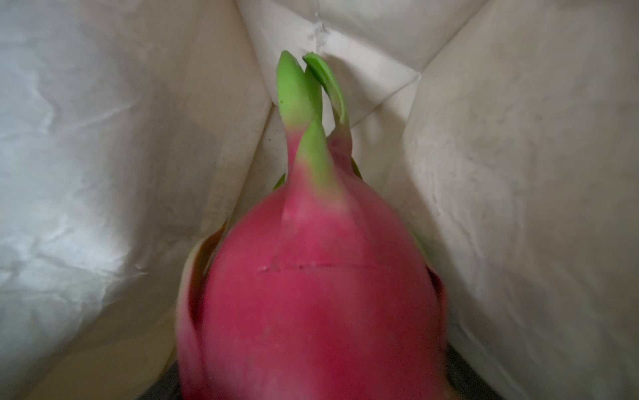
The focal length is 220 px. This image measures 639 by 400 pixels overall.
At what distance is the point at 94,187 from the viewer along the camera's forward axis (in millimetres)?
69

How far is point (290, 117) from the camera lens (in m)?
0.092

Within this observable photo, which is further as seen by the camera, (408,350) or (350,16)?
(350,16)

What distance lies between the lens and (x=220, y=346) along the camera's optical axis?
54mm

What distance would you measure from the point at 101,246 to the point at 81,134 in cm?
3.4

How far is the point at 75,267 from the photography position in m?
0.072

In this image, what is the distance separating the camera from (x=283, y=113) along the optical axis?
9.4 cm

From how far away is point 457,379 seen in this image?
0.187ft

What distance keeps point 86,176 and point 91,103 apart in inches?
0.80

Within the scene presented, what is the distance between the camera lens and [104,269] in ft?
0.251

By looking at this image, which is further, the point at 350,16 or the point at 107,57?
the point at 350,16

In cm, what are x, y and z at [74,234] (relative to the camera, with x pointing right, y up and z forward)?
(-7.6, -1.0, 6.9)

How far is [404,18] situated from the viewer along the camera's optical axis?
0.259 ft

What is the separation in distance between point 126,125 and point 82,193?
0.076ft

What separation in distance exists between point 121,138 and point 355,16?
3.66 inches

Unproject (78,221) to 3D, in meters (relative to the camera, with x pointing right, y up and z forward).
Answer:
(-0.074, -0.007, 0.069)
